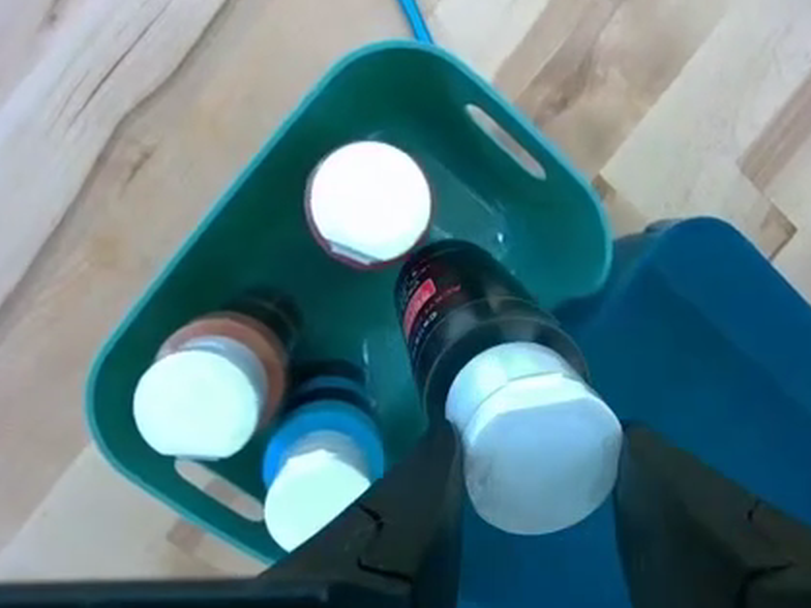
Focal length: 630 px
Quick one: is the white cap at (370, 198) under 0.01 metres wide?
no

